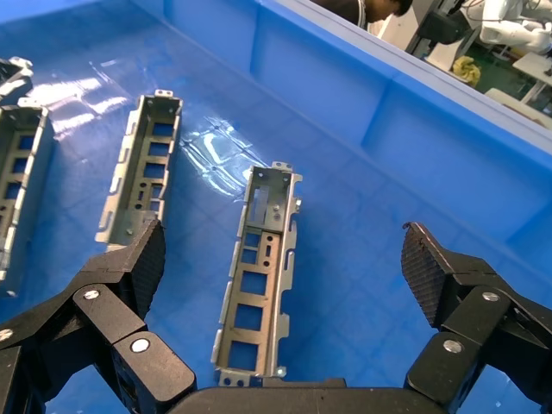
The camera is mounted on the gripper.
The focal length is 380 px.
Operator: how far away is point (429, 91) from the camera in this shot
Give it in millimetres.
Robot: ~261 mm
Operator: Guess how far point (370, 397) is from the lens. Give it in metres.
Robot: ~0.071 m
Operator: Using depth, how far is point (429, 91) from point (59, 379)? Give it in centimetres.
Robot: ~26.3 cm
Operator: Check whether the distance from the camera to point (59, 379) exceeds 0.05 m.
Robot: yep
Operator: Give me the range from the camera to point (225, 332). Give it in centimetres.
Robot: ~20.0 cm
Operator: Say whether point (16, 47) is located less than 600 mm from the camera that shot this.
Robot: yep
